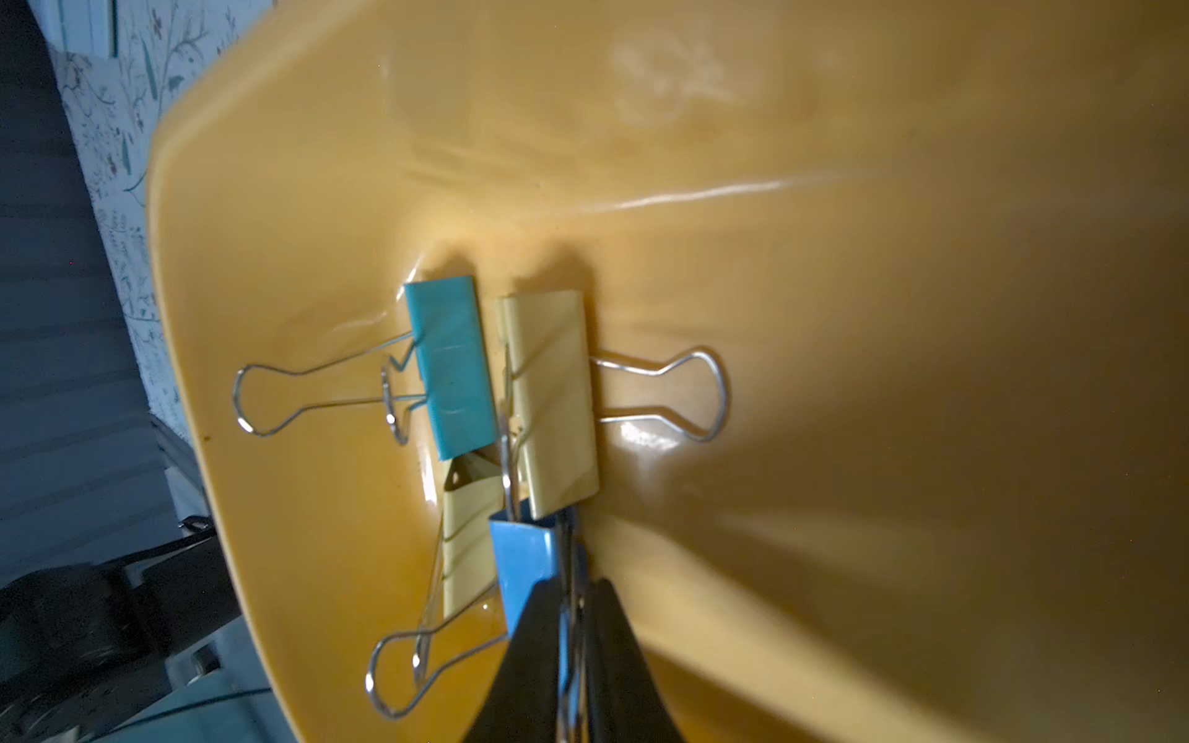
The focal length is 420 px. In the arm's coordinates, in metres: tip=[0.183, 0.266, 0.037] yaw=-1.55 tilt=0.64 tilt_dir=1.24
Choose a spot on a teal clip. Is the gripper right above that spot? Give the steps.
Teal clip: at (451, 366)
Going straight down, the gripper lands at: (630, 542)
Offset right in the picture: about -0.052 m
Offset up in the picture: about 0.041 m
Picture right, in the arm's axes = (cos(yaw), sin(yaw)) = (cos(-1.55), sin(-1.55)) = (0.021, -1.000)
Picture up, in the arm's axes = (-sin(yaw), cos(yaw)) = (1.000, 0.021)
Move = offset right * picture right + offset up * picture up = -0.052 * (0.021, -1.000) + 0.041 * (1.000, 0.021) = (0.040, 0.053) m
Target = tip + move = (0.183, 0.266) + (0.040, 0.053) = (0.223, 0.319) m
Distance to move = sqrt(0.040^2 + 0.053^2) = 0.066 m
Lined up (within 0.02 m)? 0.066 >= 0.02, so no
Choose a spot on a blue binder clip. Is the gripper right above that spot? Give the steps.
Blue binder clip: at (524, 553)
Going straight down, the gripper lands at: (630, 542)
Offset right in the picture: about -0.017 m
Offset up in the picture: about 0.003 m
Picture right, in the arm's axes = (cos(yaw), sin(yaw)) = (cos(-1.55), sin(-1.55)) = (0.021, -1.000)
Picture up, in the arm's axes = (-sin(yaw), cos(yaw)) = (1.000, 0.021)
Move = offset right * picture right + offset up * picture up = -0.017 * (0.021, -1.000) + 0.003 * (1.000, 0.021) = (0.003, 0.017) m
Target = tip + move = (0.183, 0.266) + (0.003, 0.017) = (0.186, 0.283) m
Distance to move = sqrt(0.003^2 + 0.017^2) = 0.017 m
Lined up (within 0.02 m)? 0.017 < 0.02, so yes
